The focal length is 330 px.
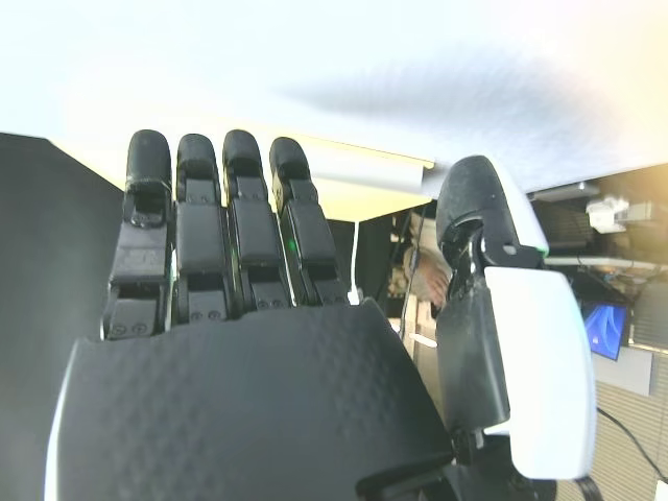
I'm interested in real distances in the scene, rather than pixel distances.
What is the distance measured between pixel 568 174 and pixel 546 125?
0.098 m

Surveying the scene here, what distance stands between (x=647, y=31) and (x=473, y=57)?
57mm

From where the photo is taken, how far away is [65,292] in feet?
1.253

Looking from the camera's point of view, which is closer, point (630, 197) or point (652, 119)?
point (652, 119)

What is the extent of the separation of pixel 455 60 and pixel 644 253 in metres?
1.558

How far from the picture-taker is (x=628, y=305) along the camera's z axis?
57.53 inches

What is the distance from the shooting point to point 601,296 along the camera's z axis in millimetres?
1511

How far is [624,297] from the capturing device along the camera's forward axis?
4.749ft

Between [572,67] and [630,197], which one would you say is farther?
[630,197]

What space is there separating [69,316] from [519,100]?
0.484 meters

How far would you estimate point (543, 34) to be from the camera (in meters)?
0.112

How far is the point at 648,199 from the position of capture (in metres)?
0.867

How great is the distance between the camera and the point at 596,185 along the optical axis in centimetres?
85.5

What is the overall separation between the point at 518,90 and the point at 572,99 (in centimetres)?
2.9

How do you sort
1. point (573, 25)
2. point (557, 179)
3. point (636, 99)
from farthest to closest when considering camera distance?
point (557, 179), point (636, 99), point (573, 25)

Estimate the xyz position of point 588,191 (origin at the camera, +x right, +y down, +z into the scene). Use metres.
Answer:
(0.695, -0.222, 0.902)

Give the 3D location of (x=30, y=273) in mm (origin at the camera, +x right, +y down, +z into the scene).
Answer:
(-343, 3, 358)

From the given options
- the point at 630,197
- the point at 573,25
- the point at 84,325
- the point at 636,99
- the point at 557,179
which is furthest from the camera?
the point at 630,197

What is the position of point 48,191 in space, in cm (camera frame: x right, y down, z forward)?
(-32.6, -9.0, 36.2)

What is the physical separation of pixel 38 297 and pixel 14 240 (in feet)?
0.221

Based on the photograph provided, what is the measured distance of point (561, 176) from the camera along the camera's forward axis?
0.860 feet

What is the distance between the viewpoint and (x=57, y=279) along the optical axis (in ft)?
1.236

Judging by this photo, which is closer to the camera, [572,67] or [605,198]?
[572,67]
